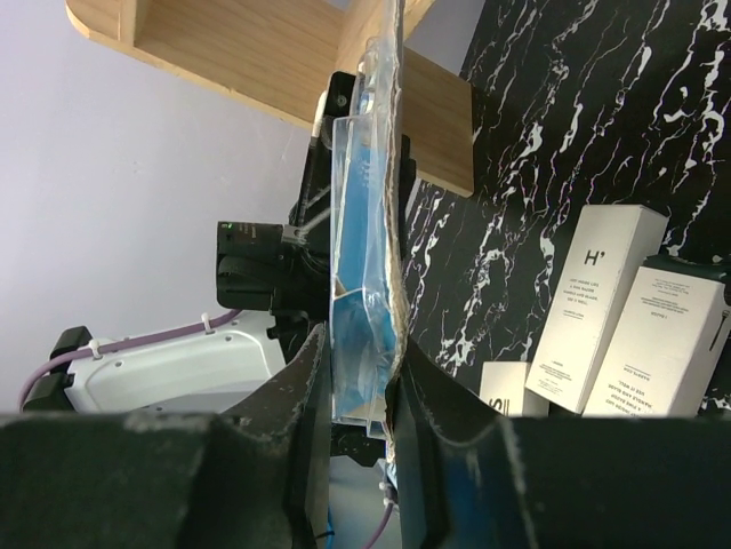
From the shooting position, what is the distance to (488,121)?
0.607m

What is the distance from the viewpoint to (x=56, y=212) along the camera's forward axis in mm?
630

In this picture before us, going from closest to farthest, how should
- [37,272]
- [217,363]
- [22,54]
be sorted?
1. [217,363]
2. [22,54]
3. [37,272]

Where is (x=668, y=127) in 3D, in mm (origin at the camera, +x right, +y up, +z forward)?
(248, 126, 367)

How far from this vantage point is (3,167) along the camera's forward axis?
23.47 inches

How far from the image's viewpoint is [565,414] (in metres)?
0.382

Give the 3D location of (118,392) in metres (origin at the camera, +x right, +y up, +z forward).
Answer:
(-0.213, -0.096, 0.375)

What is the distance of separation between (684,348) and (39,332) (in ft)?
2.604

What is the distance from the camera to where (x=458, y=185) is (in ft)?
1.910

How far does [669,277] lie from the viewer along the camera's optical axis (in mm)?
299

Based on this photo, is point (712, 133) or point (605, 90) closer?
point (712, 133)

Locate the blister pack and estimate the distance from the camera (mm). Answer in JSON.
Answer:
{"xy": [366, 229], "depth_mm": 117}

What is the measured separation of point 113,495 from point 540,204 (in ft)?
1.634

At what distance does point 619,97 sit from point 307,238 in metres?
0.345

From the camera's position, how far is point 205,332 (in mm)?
393

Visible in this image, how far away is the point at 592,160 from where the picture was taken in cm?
43.0

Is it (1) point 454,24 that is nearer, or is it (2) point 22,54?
(2) point 22,54

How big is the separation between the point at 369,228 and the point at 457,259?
48.5cm
